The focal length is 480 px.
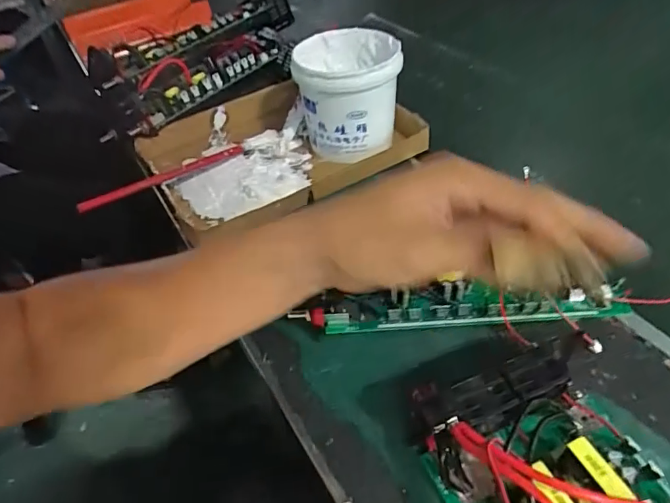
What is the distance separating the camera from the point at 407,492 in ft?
1.056

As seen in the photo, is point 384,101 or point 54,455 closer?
point 384,101

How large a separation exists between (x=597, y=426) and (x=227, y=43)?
0.668 metres

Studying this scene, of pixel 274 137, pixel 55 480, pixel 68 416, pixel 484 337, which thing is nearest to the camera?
pixel 484 337

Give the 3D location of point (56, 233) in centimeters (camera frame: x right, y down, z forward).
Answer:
(-47.1, -3.1, 81.5)

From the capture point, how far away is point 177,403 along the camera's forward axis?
120.3 cm

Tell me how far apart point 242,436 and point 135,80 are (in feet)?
2.759

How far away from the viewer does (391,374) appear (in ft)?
1.262

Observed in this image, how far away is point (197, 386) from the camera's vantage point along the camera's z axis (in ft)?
3.989

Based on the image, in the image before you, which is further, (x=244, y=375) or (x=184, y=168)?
(x=244, y=375)

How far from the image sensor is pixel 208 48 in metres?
0.706

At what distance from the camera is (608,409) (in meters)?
0.341

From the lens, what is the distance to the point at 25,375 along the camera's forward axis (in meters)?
0.312

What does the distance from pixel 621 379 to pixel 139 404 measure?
3.707ft

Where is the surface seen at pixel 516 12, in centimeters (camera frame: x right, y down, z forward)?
(34.9, -45.8, 92.3)

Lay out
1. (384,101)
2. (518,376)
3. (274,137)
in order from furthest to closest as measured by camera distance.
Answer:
(274,137), (384,101), (518,376)

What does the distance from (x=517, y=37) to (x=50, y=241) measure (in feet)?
3.098

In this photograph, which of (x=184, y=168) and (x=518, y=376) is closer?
(x=518, y=376)

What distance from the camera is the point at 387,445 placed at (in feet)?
1.139

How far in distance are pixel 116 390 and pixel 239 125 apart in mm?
475

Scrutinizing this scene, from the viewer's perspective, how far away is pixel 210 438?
114.3 cm

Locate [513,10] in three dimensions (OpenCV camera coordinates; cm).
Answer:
(34.0, -45.9, 92.1)

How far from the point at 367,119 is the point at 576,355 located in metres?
0.324
